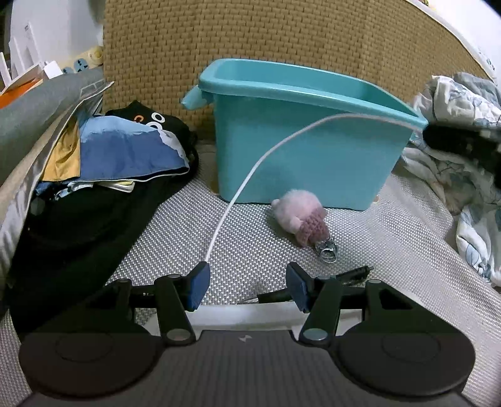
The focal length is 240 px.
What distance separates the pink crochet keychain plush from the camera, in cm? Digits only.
23
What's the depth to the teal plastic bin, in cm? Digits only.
24
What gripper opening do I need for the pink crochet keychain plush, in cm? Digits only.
5
